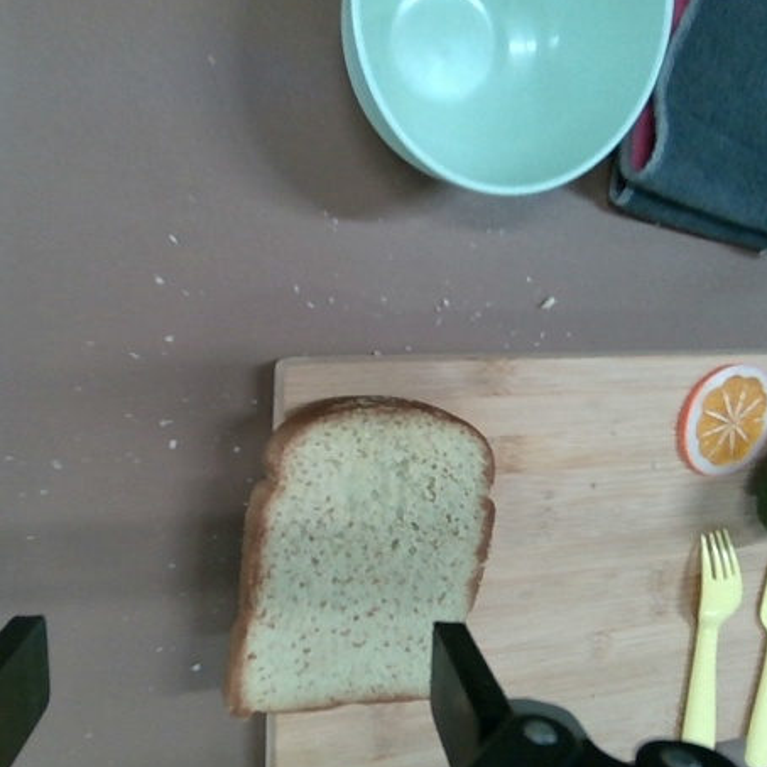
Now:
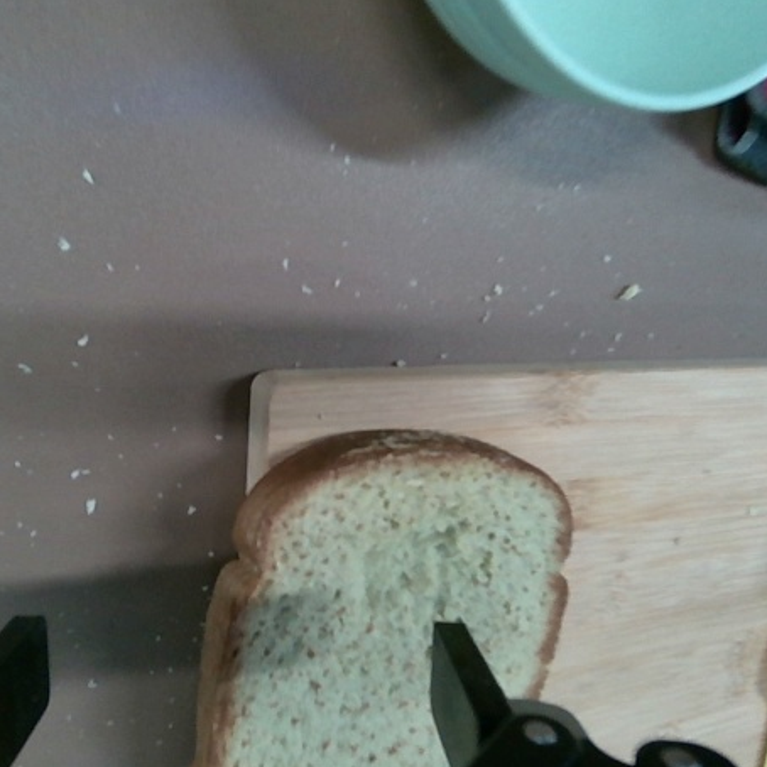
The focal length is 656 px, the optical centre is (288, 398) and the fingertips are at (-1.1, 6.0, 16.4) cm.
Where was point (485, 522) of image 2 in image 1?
[429, 457]
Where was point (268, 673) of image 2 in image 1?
[284, 549]
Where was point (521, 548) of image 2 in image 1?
[456, 476]
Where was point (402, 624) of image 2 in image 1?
[373, 523]
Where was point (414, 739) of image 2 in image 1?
[386, 607]
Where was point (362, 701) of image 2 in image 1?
[347, 576]
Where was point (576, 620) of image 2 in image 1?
[513, 541]
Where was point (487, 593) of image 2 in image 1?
[433, 506]
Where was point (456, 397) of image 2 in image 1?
[413, 375]
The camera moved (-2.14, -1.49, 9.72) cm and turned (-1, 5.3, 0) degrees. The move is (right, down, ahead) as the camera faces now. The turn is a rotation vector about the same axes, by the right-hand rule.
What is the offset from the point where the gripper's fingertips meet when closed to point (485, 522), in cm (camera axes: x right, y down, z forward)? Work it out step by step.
In image 1: (429, 457)
Lens distortion: small
Without the rotation = (429, 457) rotated by (1, -5.3, 0) degrees = (366, 445)
Shift in x = 366 − 485 = -119 px
Pixels from centre = 366 − 288 = 78 px
Depth = (focal length × move right − pixels from centre × move ahead) / shift = (656 × (-2.14) − 78 × 9.72) / (-119) = (-1403.84 − 758.16) / (-119) = -2162 / (-119) = 18.2 cm
Right of the camera = (x − centre x) × depth / focal length = (485 − 288) × 18.2 / 656 = 5.5 cm
Down from the camera = (y − centre y) × depth / focal length = (522 − 398) × 18.2 / 656 = 3.4 cm
From the fingertips = (right, down, depth) − fingertips = (5.5, 3.4, 18.2) − (-1.1, 6.0, 16.4) = (6.6, -2.6, 1.8) cm
If I closed now, would that point be between the fingertips? no
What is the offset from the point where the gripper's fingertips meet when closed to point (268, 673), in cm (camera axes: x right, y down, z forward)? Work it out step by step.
In image 1: (284, 549)
Lens distortion: small
Without the rotation = (284, 549) rotated by (1, -5.3, 0) degrees = (223, 538)
Shift in y = 538 − 673 = -135 px
Pixels from centre = 538 − 398 = 140 px
Depth = (focal length × move down − pixels from centre × move ahead) / shift = (656 × (-1.49) − 140 × 9.72) / (-135) = (-977.44 − 1360.8) / (-135) = -2338.24 / (-135) = 17.3 cm
Right of the camera = (x − centre x) × depth / focal length = (268 − 288) × 17.3 / 656 = -0.5 cm
Down from the camera = (y − centre y) × depth / focal length = (673 − 398) × 17.3 / 656 = 7.3 cm
From the fingertips = (right, down, depth) − fingertips = (-0.5, 7.3, 17.3) − (-1.1, 6.0, 16.4) = (0.6, 1.3, 0.9) cm
If I closed now, would that point be between the fingertips? maybe
